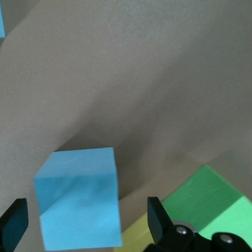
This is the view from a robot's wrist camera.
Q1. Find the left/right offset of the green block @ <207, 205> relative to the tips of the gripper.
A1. Right 9.6 centimeters

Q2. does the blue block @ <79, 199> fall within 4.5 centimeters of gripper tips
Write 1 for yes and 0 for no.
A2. 1

